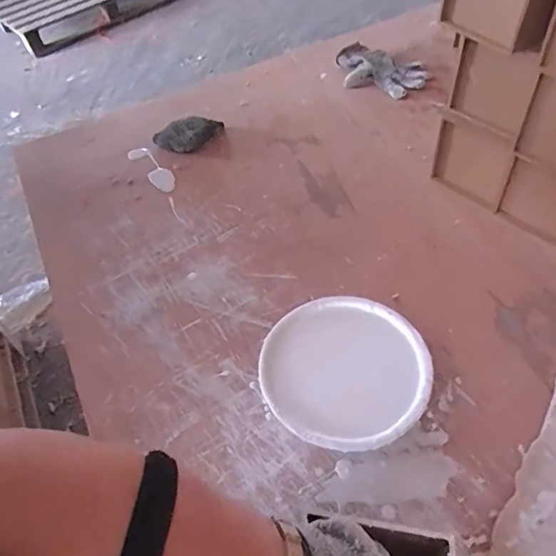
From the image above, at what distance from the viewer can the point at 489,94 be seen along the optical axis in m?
0.600

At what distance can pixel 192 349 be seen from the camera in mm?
581

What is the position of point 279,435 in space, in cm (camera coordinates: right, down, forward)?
(0.2, 16.8, 50.3)

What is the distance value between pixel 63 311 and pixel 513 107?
0.631 meters

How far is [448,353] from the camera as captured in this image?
0.553 m

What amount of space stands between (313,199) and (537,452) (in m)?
0.444

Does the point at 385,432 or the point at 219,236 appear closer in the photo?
the point at 385,432

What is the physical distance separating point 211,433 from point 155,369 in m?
0.110

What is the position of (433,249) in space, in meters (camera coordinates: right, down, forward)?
(0.214, -0.039, 0.653)

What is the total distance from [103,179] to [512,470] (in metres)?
0.720

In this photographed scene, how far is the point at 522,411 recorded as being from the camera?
50.1 cm

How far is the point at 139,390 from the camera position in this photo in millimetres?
551

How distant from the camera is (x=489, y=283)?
0.608 meters

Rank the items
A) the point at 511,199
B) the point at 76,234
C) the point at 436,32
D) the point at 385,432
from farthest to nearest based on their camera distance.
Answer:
the point at 436,32 → the point at 76,234 → the point at 511,199 → the point at 385,432

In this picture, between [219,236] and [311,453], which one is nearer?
[311,453]

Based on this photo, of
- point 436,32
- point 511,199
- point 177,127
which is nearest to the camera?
point 511,199

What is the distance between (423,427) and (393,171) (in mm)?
424

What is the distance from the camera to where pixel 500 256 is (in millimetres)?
636

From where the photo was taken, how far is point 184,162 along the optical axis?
0.808 meters

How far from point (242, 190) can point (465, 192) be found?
13.38 inches

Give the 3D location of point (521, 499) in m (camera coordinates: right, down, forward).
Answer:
(0.227, 0.206, 0.441)

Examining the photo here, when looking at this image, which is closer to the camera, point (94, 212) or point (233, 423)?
point (233, 423)

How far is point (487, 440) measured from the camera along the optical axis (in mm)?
486
